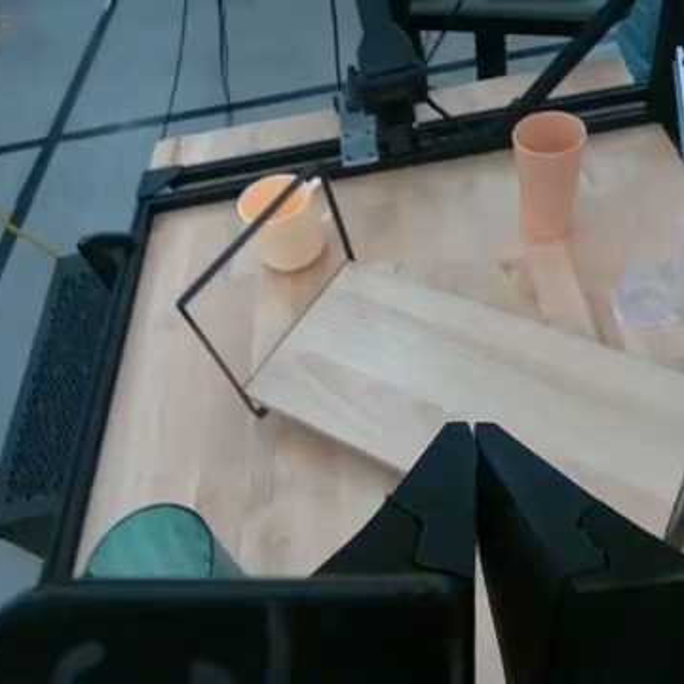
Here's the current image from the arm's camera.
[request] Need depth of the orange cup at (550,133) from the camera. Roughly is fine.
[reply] About 67 cm.
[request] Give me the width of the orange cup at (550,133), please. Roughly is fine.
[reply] Approximately 6 cm.
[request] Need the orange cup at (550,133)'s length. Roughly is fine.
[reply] That's around 14 cm.
